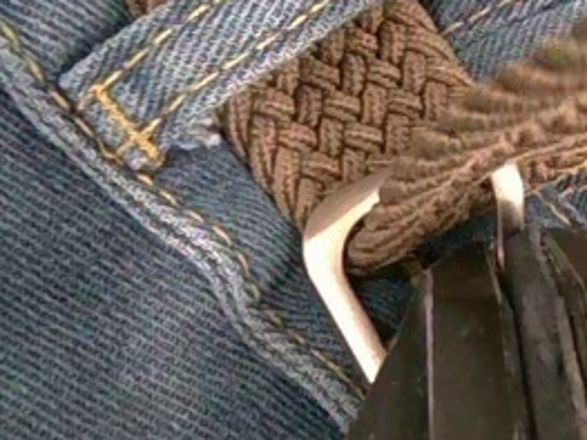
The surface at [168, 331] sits 10 cm from the camera.
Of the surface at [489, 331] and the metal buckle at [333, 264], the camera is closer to the surface at [489, 331].
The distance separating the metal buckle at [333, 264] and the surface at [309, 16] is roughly 3 cm.
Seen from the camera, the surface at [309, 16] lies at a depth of 10 cm.
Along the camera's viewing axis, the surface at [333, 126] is 10 cm out.
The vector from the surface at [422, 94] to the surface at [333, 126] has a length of 1 cm.
